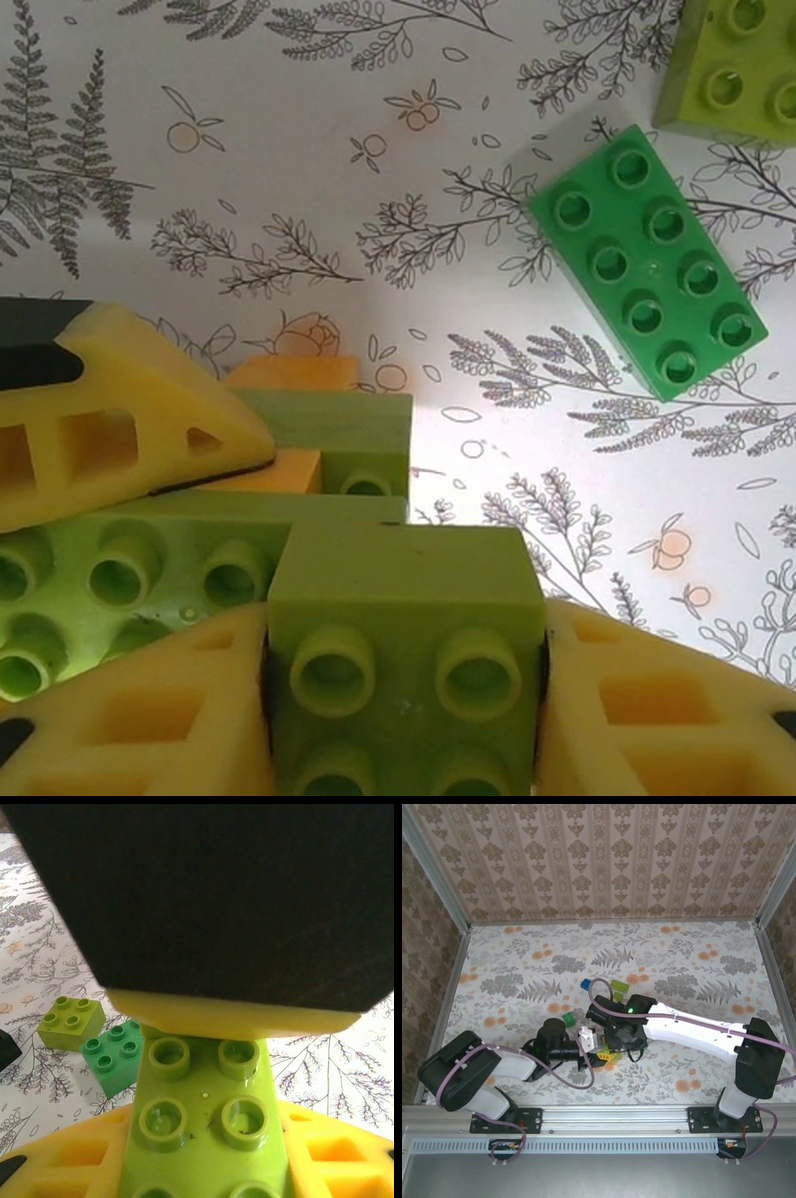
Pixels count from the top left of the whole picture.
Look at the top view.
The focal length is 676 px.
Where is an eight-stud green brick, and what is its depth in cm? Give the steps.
Location: (646, 262)
Edges: (579, 163), (718, 368)
Apparent size = √((718 − 579)² + (368 − 163)²) = 248 px
True size ≈ 6.3 cm
Distance = focal length × true size / apparent size = 676 × 6.3 / 248 = 17.2 cm
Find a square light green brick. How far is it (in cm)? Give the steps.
Location: (405, 633)
Edges: (268, 657), (547, 657)
Apparent size = 547 − 268 = 279 px
True size ≈ 3.2 cm
Distance = focal length × true size / apparent size = 676 × 3.2 / 279 = 7.8 cm
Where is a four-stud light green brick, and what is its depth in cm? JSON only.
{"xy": [748, 55], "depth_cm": 15.3}
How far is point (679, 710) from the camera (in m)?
0.070
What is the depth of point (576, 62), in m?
0.173
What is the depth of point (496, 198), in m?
0.182
